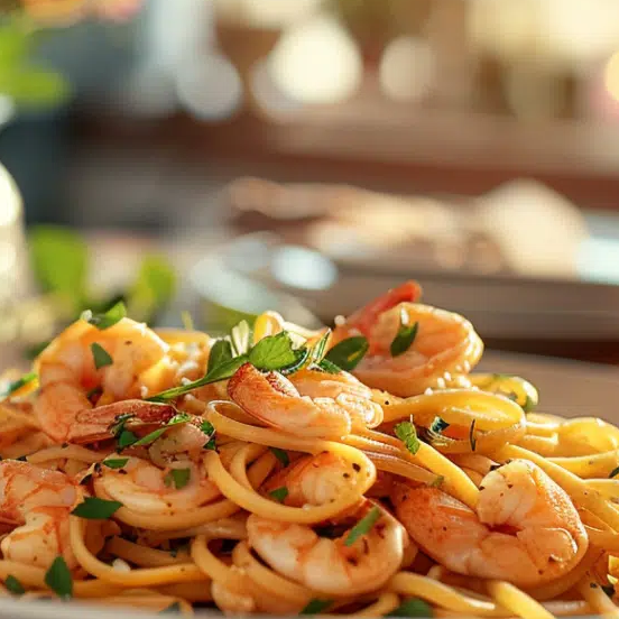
1. How far into the scene is the cooked shrimp @ column 497, row 526, counting from the camera, in cm?
48.6
